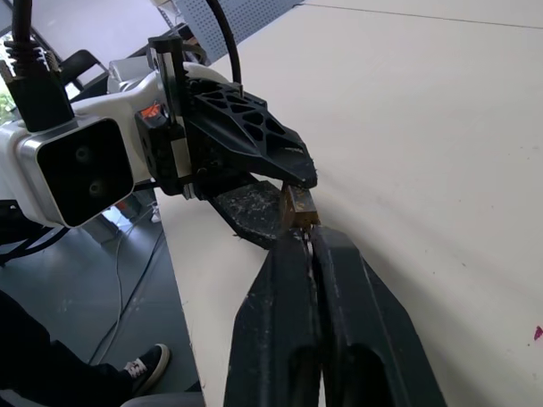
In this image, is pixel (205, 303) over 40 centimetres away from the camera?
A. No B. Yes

A. No

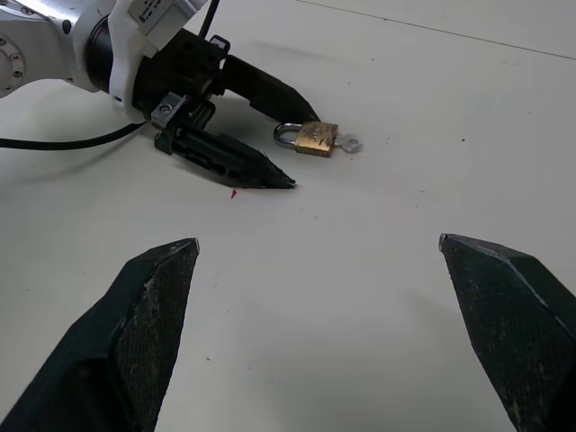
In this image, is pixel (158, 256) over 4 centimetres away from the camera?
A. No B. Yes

B. Yes

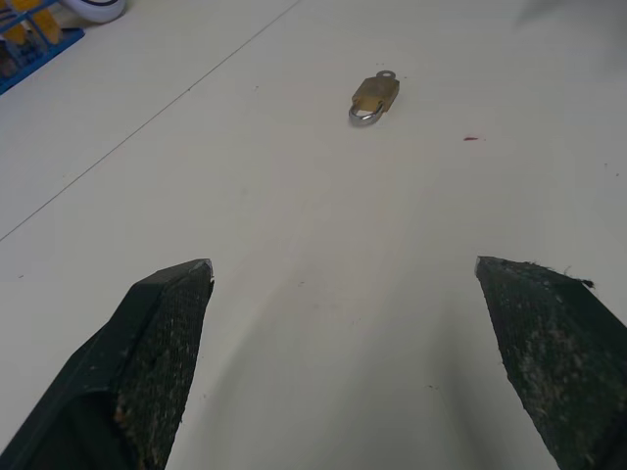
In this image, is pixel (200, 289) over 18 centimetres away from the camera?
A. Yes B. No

B. No

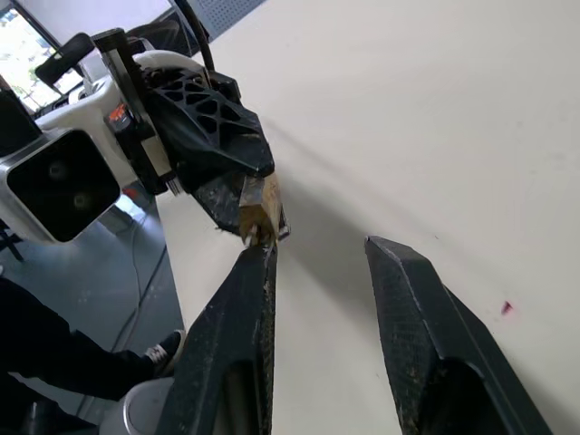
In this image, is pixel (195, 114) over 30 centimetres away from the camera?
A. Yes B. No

B. No

